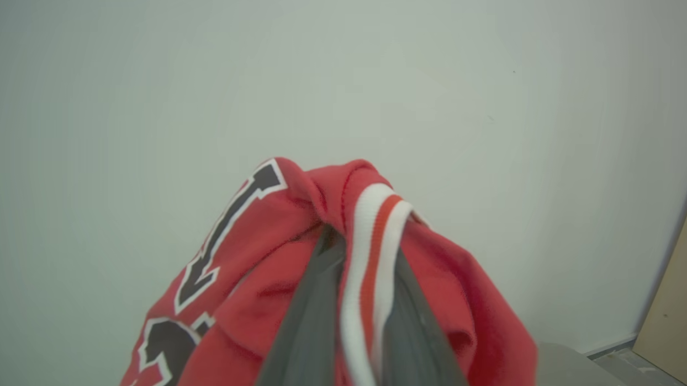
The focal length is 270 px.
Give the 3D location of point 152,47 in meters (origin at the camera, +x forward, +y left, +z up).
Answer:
(0.398, 0.288, 0.221)

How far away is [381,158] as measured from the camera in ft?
1.73

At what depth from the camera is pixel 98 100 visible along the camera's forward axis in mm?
391

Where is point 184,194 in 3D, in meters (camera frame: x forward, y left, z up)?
(0.448, 0.269, -0.003)

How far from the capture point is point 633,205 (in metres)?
0.81

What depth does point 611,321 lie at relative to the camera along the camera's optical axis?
91.6cm

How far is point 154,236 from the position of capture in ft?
1.45

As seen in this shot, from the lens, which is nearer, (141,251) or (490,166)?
(141,251)

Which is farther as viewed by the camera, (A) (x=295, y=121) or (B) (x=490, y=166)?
(B) (x=490, y=166)

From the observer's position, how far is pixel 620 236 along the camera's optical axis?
82.7cm

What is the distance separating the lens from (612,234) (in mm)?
809

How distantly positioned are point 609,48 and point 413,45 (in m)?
0.56

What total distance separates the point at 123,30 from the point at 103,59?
2.06 inches

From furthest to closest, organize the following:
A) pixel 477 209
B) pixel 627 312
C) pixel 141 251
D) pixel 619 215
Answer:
pixel 627 312
pixel 619 215
pixel 477 209
pixel 141 251

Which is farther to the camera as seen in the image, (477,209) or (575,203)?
(575,203)

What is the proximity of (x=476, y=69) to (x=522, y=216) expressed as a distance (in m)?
0.39

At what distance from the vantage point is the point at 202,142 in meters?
0.44

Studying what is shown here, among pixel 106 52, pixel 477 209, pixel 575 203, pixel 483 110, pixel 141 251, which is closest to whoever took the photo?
pixel 106 52

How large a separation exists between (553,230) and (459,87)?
0.51 meters

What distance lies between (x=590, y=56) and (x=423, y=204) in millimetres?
553

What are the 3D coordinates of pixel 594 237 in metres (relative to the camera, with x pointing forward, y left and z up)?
(0.781, -0.780, -0.139)

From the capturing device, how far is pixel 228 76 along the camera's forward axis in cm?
43.3

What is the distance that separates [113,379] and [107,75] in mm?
535
